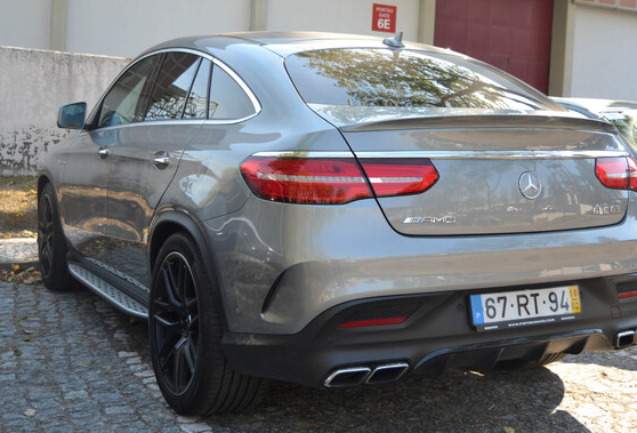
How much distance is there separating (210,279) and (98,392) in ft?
3.54

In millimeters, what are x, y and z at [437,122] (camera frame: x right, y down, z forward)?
(450, -353, 3293)

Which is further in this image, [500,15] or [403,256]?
[500,15]

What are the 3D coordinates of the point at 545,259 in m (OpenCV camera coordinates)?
(0.87, 0.17, 3.33)

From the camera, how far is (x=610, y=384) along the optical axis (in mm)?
4424

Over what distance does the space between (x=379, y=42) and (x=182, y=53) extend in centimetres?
103

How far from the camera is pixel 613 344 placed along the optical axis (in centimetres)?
354

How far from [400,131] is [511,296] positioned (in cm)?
76

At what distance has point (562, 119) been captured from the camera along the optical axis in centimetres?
354

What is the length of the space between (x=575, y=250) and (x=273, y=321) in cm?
121

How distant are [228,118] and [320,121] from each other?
0.63 meters

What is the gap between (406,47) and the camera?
429 centimetres

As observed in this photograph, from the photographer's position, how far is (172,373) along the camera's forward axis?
388cm

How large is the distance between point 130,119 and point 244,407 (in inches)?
75.1

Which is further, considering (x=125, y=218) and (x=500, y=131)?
(x=125, y=218)

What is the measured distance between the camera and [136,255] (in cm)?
445

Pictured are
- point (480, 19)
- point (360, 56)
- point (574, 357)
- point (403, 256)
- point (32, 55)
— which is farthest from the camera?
point (480, 19)

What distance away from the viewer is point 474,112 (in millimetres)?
3440

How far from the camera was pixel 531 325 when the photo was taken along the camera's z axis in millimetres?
3348

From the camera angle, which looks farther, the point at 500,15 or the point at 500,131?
the point at 500,15

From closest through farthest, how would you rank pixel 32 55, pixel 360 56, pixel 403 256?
pixel 403 256, pixel 360 56, pixel 32 55

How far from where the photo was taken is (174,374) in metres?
3.84

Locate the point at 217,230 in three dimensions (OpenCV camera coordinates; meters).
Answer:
(-0.40, 0.05, 3.45)
